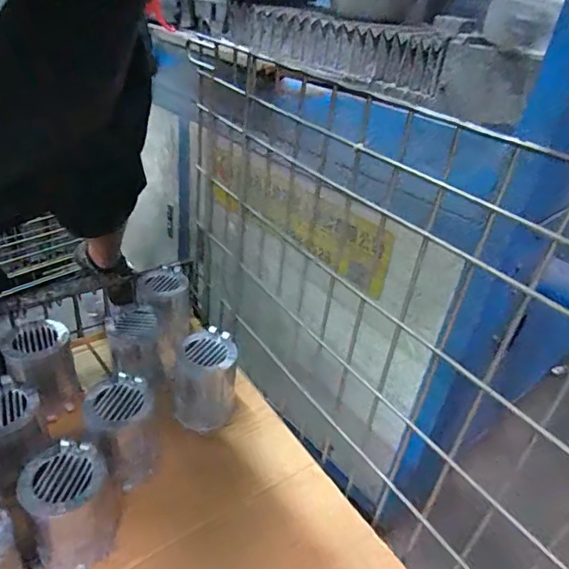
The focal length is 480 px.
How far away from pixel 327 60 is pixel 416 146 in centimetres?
53.1

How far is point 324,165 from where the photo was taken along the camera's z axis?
1.719ft

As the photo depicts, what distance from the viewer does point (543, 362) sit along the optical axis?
1.267 ft

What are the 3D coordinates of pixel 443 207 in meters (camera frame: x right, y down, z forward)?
(0.137, -0.067, 0.420)

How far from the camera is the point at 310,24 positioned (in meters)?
0.882

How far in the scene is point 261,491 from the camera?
25.59 inches

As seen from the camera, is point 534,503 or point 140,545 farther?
point 140,545

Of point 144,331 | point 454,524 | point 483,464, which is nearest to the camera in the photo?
point 483,464

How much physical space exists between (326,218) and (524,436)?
1.490 ft

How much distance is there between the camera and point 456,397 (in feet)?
1.573

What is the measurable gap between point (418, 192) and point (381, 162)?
0.049 m

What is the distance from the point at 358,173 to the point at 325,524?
0.429 meters

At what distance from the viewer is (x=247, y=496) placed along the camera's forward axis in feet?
2.110

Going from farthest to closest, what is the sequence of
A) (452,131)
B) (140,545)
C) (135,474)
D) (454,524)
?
(135,474)
(140,545)
(454,524)
(452,131)

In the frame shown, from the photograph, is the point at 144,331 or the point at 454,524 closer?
the point at 454,524

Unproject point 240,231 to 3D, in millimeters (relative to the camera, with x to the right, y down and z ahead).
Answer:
(-67, -81, 723)

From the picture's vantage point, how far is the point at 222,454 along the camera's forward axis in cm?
69.2

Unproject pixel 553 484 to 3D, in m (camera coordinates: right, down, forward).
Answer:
(0.218, 0.162, 0.407)

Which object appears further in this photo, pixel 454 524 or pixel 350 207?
pixel 350 207

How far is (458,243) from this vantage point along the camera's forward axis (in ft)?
1.369

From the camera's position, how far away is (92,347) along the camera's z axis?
2.691 ft

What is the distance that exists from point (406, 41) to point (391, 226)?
32.6 cm

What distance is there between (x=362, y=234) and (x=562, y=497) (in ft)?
1.402
